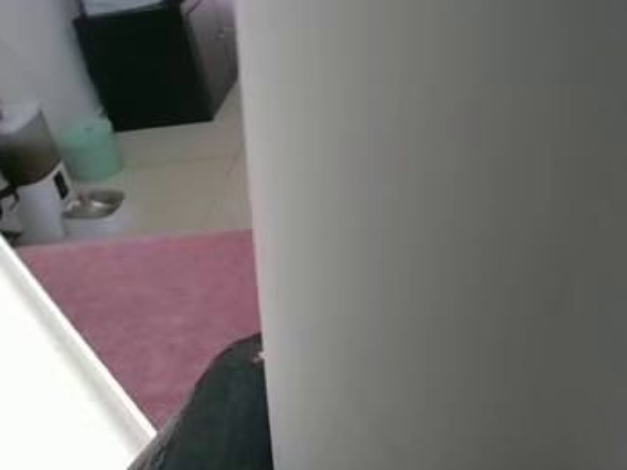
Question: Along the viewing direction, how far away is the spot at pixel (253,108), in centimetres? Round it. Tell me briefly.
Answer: Looking through the camera, the spot at pixel (253,108) is about 5 cm away.

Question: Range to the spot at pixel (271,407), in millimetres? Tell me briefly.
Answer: From the lens, the spot at pixel (271,407) is about 58 mm away.

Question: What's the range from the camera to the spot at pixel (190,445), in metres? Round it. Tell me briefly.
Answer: The spot at pixel (190,445) is at a depth of 0.06 m.

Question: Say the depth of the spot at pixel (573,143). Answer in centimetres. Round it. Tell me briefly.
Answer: The depth of the spot at pixel (573,143) is 4 cm.

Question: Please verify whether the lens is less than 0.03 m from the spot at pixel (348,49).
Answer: No.

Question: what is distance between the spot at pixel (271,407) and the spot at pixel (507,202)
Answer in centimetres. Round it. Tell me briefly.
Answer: The distance from the spot at pixel (271,407) to the spot at pixel (507,202) is 3 cm.

